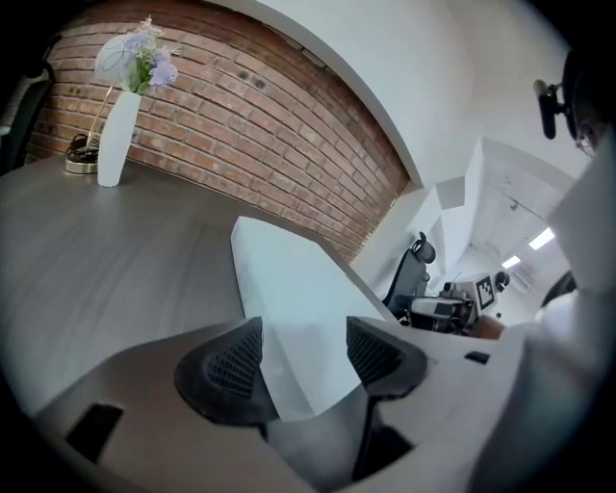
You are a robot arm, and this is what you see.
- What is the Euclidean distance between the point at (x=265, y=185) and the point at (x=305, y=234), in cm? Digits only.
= 29.4
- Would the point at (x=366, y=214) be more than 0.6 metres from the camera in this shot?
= Yes
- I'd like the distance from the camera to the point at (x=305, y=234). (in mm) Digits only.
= 706
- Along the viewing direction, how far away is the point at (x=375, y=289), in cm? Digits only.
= 110.7
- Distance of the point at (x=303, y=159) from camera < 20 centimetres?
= No
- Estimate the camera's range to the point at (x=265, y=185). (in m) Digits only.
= 0.590
